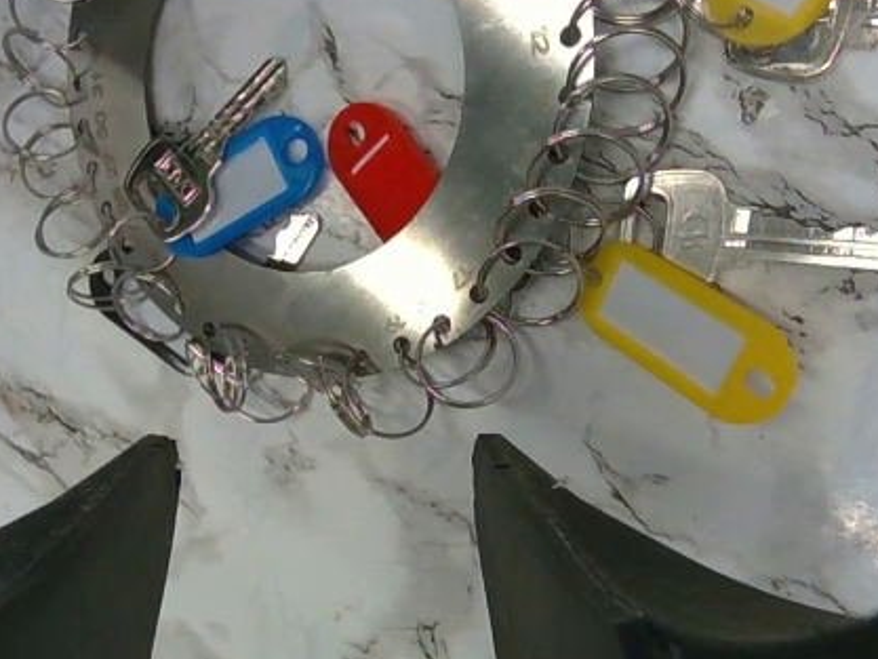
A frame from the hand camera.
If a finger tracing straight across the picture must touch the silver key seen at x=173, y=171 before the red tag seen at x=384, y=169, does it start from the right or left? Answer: Left
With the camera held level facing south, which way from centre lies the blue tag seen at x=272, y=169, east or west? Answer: East
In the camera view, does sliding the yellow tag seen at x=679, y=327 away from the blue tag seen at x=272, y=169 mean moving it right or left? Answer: Right
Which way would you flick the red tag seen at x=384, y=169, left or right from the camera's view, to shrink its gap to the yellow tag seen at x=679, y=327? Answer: Right
